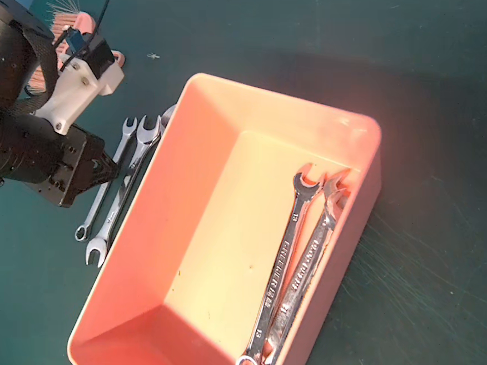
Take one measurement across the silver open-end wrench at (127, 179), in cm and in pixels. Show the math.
Physical size ≈ 14.5 cm
Edge pixels: (96, 253), (150, 127)
Apparent size = √((150 - 96)² + (253 - 127)²) = 137 px
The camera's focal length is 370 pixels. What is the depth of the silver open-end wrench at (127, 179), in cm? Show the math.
Depth = focal length · physical size / apparent size = 370 · 14.5 / 137 = 39.2 cm
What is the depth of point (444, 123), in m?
0.273
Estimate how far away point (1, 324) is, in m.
0.481
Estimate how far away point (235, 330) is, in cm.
31.2
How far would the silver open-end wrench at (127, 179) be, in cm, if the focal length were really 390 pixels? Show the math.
Depth = focal length · physical size / apparent size = 390 · 14.5 / 137 = 41.3 cm
